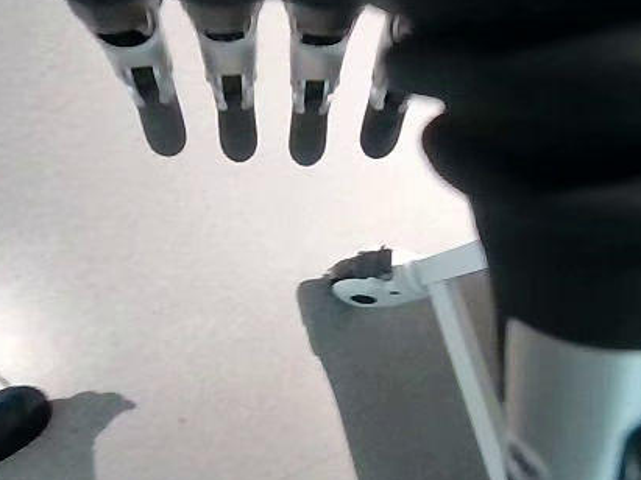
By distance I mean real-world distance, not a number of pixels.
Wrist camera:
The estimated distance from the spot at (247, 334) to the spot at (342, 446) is 229 mm.
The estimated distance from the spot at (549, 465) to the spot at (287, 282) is 666 mm.
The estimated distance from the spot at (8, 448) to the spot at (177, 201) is 372 mm.
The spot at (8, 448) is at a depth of 472 mm.
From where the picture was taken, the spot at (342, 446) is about 715 mm away.
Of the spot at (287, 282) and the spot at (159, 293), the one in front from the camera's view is the spot at (159, 293).
